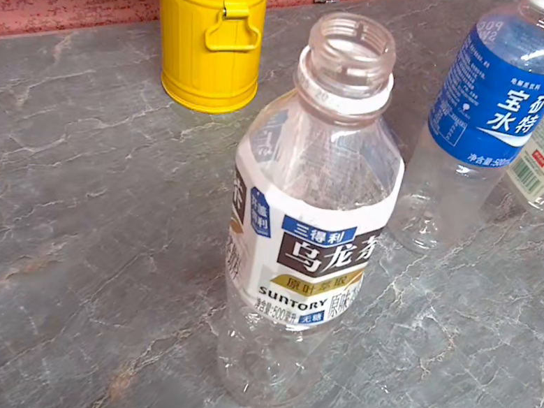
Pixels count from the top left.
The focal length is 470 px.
The breadth of the white-labelled bottle @ (313, 208) is about 5.8 centimeters.
The camera is separated from the white-labelled bottle @ (313, 208) by 15.8 centimeters.
